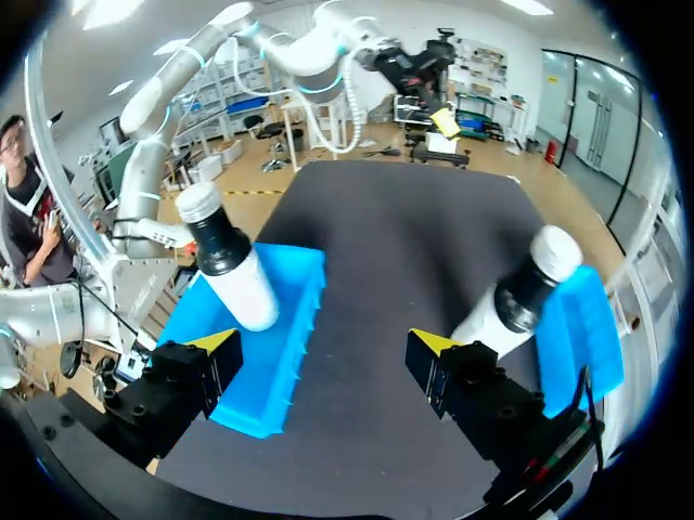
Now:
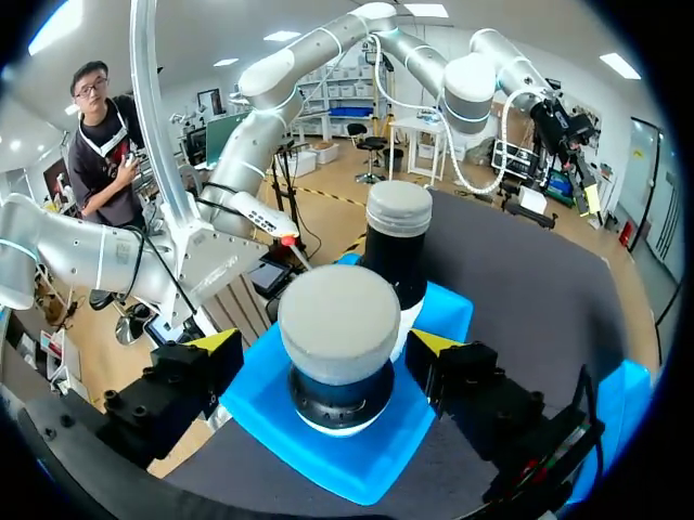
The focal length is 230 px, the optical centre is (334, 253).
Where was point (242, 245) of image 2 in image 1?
[155, 264]
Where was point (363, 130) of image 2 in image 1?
[260, 120]
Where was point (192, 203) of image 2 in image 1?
[106, 242]
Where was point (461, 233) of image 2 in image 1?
[337, 193]
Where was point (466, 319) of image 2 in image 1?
[321, 266]
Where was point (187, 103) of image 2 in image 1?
[91, 140]
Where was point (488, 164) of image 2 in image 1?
[392, 120]
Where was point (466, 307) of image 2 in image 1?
[319, 256]
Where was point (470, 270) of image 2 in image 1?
[345, 224]
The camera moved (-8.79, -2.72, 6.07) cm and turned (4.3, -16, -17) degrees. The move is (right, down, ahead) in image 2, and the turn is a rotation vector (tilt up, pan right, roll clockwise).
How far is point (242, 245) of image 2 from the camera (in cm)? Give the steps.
In image 1: (155, 264)
Lens distortion: too large to triangulate
Depth by eye ≈ 44.9 cm
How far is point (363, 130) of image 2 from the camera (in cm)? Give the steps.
In image 1: (260, 120)
Lens distortion: too large to triangulate
Depth by eye ≈ 236.4 cm
